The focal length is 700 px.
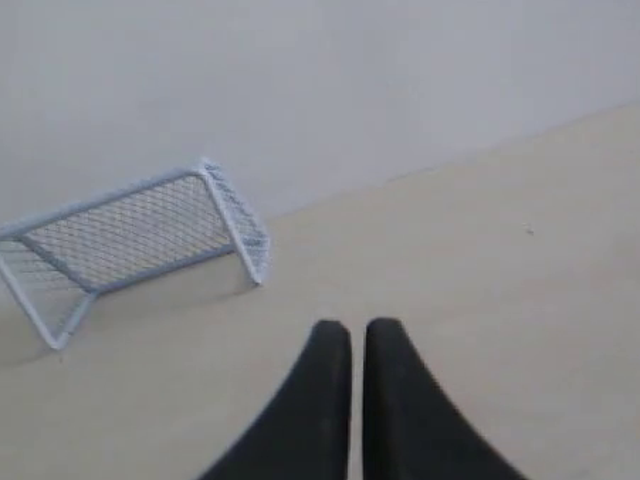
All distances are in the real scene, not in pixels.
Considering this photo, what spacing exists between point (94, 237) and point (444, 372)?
42.6 centimetres

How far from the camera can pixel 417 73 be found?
651mm

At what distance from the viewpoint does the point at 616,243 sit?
1.587 feet

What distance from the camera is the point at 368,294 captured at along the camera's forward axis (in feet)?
1.797

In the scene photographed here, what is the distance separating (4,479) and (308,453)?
0.519 meters

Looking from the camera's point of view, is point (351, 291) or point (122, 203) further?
point (122, 203)

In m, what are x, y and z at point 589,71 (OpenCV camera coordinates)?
(0.256, -0.159, 0.643)

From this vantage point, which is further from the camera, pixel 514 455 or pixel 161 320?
pixel 161 320

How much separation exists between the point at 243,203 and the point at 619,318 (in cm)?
35.5

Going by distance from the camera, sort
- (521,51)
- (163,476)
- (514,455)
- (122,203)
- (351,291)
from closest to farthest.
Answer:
(514,455) → (163,476) → (351,291) → (521,51) → (122,203)

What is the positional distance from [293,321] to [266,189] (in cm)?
20.7

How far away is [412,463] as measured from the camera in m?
0.077

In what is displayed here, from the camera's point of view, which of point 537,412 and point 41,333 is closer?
point 537,412

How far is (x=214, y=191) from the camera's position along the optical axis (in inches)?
22.85

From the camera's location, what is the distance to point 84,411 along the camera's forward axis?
0.562 metres

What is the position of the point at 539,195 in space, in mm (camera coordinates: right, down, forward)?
(185, -37, 577)

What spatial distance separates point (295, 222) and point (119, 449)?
0.956 ft

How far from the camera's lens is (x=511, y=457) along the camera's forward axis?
0.365 meters

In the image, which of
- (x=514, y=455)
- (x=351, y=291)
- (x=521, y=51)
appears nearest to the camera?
(x=514, y=455)

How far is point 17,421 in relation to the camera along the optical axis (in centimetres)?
59.0

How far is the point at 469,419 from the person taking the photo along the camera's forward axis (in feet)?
1.309

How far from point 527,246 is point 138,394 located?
31.5cm

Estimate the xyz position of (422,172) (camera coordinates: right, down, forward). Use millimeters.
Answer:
(104, -68, 704)
